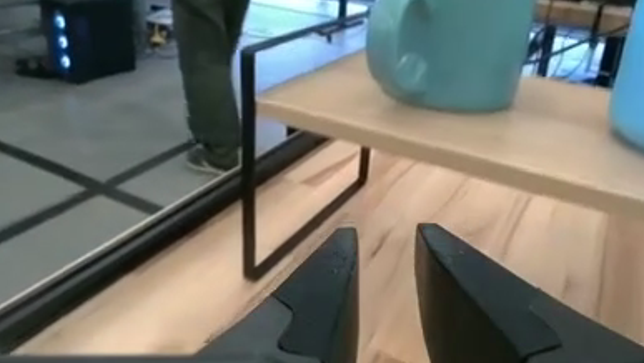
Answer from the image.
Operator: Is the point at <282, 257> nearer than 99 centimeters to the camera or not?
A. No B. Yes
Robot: B
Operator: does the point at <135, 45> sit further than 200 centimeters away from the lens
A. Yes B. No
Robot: A
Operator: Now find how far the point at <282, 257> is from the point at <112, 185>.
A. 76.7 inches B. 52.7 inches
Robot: A
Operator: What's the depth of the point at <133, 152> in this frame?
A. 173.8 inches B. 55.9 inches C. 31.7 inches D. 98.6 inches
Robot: D
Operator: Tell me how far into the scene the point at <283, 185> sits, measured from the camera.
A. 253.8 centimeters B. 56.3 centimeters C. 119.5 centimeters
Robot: B
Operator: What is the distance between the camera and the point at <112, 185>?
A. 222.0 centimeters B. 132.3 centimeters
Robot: A
